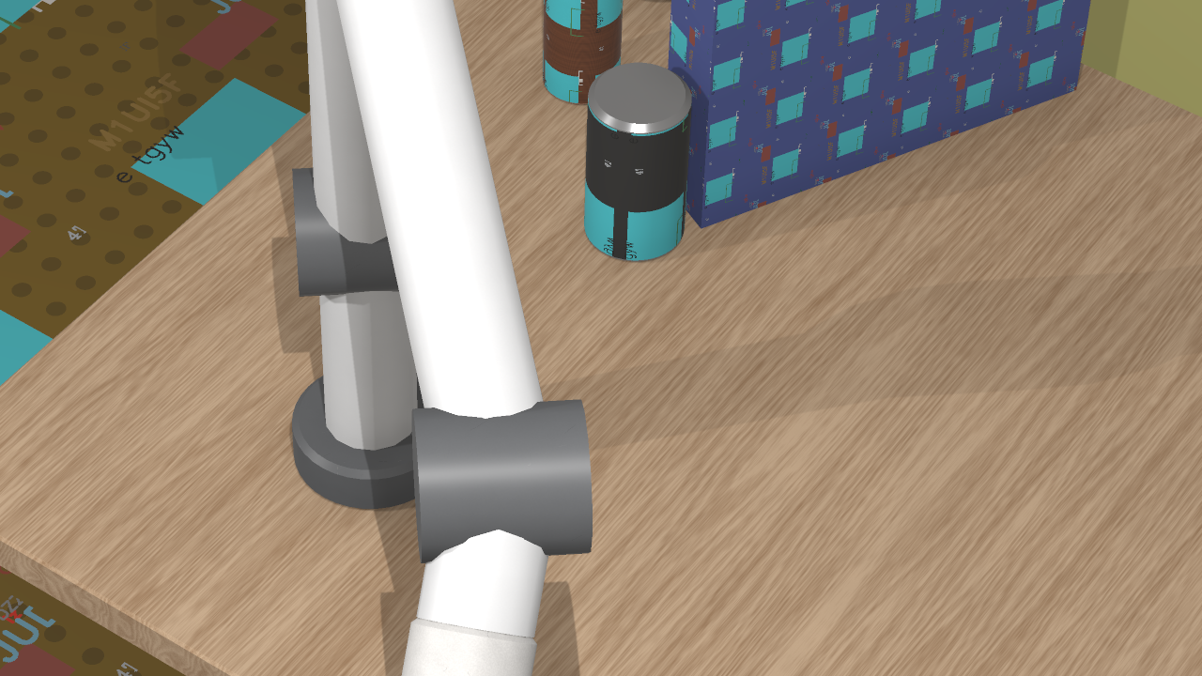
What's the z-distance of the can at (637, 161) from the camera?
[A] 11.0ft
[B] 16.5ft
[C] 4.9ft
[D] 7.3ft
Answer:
[D]
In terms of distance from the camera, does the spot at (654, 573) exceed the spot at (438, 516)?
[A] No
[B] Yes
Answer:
[B]
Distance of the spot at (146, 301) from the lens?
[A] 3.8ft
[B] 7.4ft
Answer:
[B]
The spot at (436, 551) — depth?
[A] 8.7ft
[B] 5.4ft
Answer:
[B]
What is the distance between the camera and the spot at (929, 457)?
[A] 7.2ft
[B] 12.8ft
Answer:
[A]
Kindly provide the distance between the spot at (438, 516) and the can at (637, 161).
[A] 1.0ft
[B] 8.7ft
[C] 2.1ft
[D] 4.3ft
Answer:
[C]
